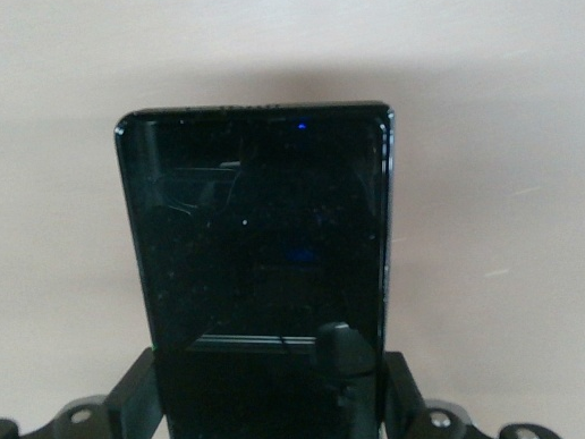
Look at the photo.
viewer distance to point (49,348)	25.9 centimeters
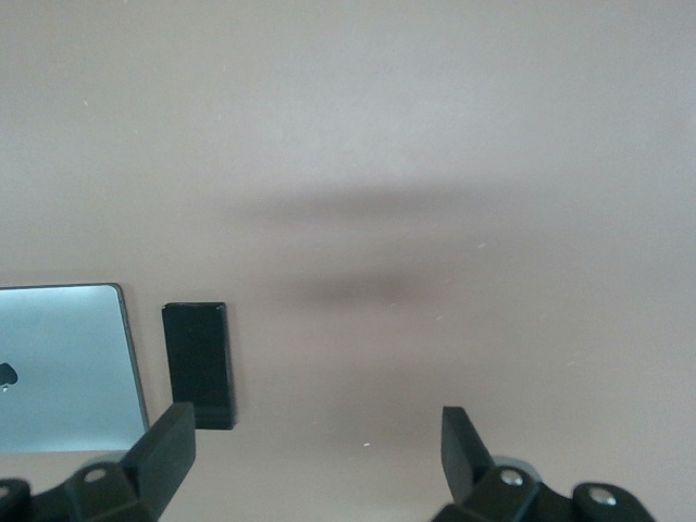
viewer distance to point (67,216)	46.1 centimeters
